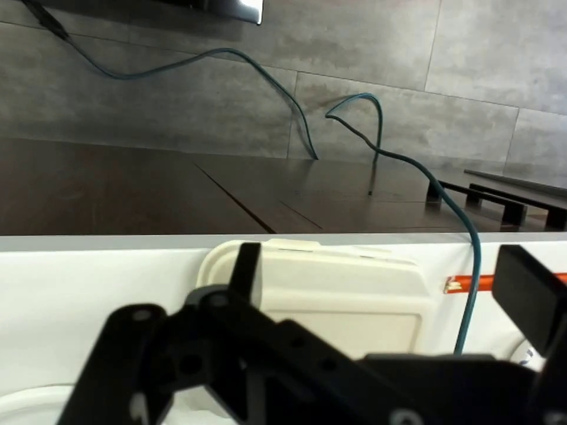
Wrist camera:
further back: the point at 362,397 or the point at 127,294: The point at 127,294
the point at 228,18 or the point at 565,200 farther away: The point at 228,18
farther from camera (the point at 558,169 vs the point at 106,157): The point at 558,169
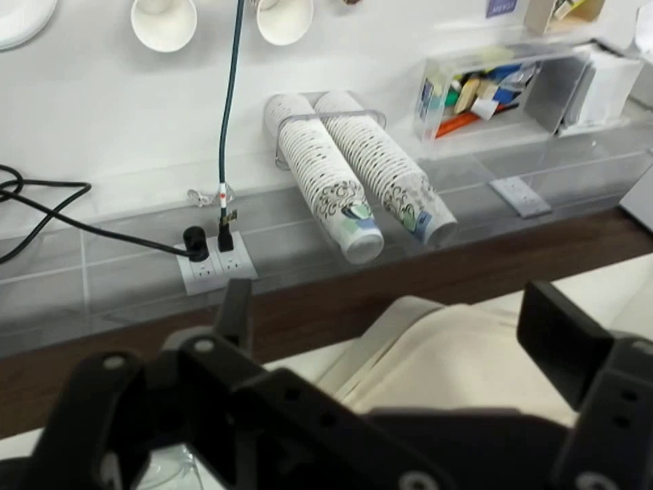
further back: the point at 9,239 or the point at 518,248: The point at 9,239
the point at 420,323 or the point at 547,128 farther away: The point at 547,128
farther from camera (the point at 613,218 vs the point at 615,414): The point at 613,218
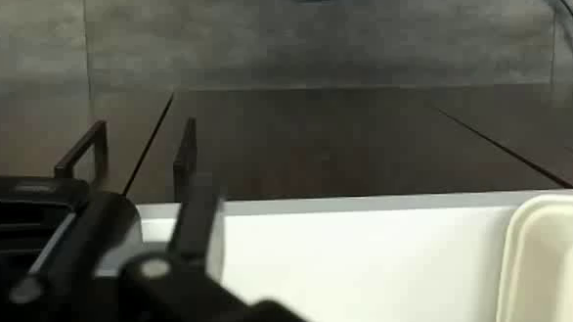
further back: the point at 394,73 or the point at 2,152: The point at 394,73
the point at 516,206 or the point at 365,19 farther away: The point at 365,19
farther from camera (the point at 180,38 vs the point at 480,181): The point at 180,38
